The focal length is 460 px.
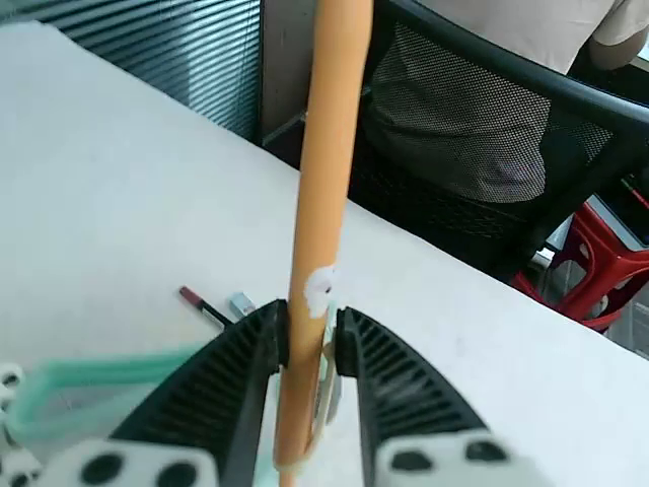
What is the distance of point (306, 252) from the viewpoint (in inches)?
4.89

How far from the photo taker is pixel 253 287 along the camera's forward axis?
48.1 cm

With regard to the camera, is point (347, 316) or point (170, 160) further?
point (170, 160)

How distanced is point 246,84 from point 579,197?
36.48 inches

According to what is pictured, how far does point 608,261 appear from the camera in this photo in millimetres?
1085

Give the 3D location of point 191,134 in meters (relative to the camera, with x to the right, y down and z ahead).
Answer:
(-0.194, -0.147, 0.615)

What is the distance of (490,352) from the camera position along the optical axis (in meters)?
0.489

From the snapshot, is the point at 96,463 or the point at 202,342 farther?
the point at 202,342

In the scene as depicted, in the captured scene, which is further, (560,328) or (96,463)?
(560,328)

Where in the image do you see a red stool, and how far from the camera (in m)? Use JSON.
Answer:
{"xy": [607, 265], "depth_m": 1.091}

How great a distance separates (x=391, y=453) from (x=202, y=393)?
0.134 feet

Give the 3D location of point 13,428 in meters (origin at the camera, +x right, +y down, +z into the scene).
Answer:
(-0.242, 0.139, 0.341)

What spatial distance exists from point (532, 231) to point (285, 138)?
90.1cm

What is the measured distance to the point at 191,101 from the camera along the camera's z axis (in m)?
1.137

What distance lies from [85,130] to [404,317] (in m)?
0.455

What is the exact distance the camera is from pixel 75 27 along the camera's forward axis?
83.4cm

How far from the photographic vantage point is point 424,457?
0.079 meters

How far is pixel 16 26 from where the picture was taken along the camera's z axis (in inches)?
26.95

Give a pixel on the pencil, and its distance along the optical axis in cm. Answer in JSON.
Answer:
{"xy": [326, 151], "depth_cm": 11.4}
